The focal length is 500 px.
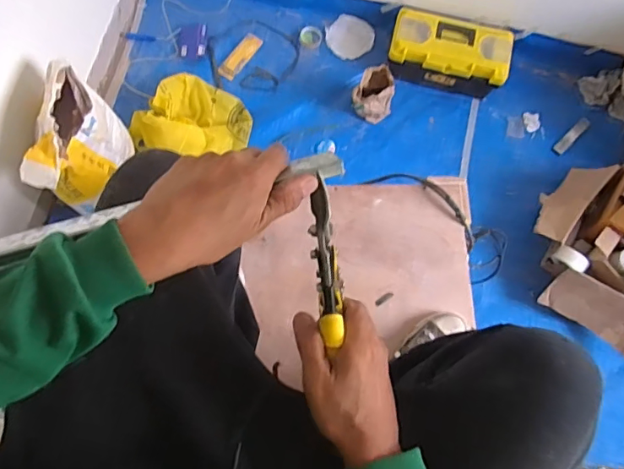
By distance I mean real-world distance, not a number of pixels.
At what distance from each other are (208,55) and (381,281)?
113.9cm

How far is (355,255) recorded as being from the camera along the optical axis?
103.4cm

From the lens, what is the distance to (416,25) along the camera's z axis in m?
1.632

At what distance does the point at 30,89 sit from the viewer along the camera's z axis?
1.273 metres

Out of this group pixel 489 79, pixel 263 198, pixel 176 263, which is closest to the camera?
pixel 176 263

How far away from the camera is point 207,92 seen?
1666mm

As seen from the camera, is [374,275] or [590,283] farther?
[590,283]

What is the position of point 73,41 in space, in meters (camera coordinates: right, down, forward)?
(-0.766, -0.619, 1.526)

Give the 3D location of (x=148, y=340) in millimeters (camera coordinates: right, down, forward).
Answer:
(-169, 108, 507)

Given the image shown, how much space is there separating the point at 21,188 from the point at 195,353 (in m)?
1.127

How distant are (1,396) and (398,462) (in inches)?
12.81

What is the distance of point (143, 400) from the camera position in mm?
498

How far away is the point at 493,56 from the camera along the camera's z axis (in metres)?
1.624

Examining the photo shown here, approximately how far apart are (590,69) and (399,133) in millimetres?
688

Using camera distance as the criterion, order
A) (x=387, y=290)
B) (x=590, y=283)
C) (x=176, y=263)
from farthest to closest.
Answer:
(x=590, y=283) → (x=387, y=290) → (x=176, y=263)

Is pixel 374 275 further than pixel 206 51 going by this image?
No

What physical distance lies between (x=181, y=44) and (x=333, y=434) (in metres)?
1.593

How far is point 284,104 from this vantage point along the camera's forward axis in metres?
1.702

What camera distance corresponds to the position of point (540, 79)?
1790mm

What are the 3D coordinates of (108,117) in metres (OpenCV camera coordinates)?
(-0.585, -0.336, 1.381)

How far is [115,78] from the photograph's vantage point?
1663mm

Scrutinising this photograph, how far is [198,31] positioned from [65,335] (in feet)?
5.238
